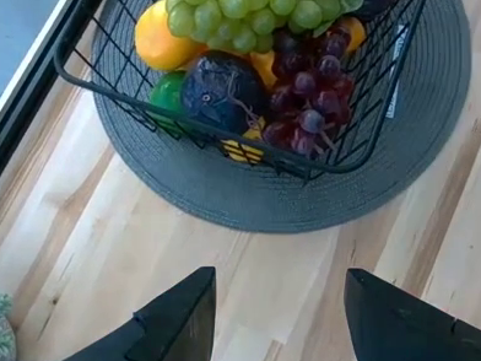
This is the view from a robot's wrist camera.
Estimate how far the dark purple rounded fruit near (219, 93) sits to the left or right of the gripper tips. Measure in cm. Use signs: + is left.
3.4

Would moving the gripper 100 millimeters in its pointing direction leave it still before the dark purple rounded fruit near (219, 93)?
yes

